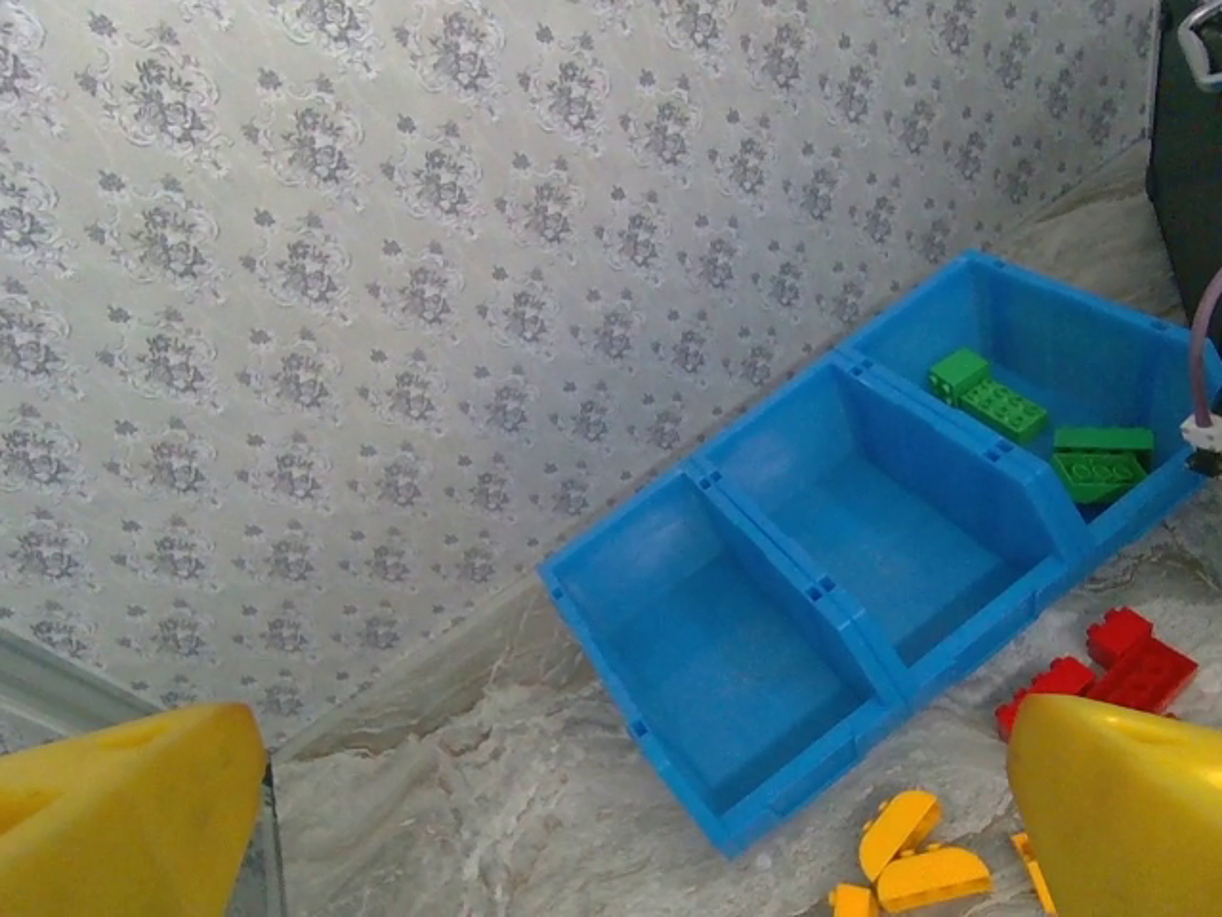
From the lens, the green lego at (x=1093, y=476) is about 21.6 inches away.
In camera coordinates, the orange-yellow studded plastic brick at (x=905, y=820) has a depth of 17.9 inches.
The distance of the green lego at (x=1093, y=476) from the orange-yellow studded plastic brick at (x=905, y=820) is about 11.3 inches.
The longest measurement of the orange-yellow studded plastic brick at (x=905, y=820) is around 2.4 inches.
